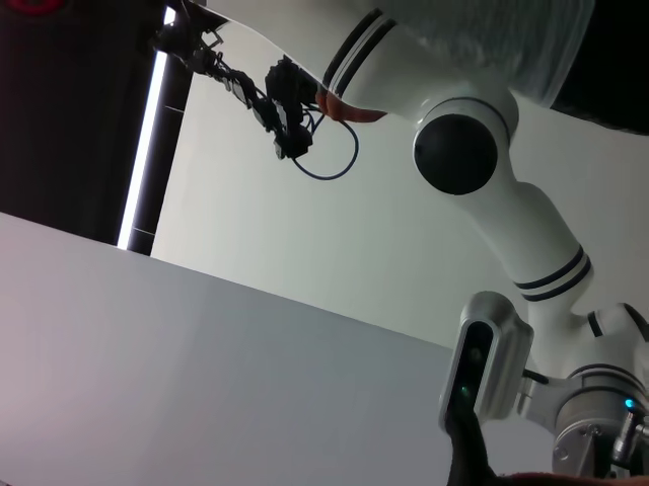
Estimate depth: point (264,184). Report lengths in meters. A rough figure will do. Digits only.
1.7
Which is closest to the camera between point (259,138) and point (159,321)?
point (159,321)
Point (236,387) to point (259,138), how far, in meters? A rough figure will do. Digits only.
1.0
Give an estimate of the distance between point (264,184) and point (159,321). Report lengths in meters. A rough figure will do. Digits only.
0.9
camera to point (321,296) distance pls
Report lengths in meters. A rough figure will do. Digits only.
1.7
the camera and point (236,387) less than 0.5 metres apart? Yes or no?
No
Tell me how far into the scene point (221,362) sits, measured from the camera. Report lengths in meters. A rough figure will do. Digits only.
0.9
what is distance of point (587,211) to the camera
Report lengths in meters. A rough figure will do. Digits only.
1.4
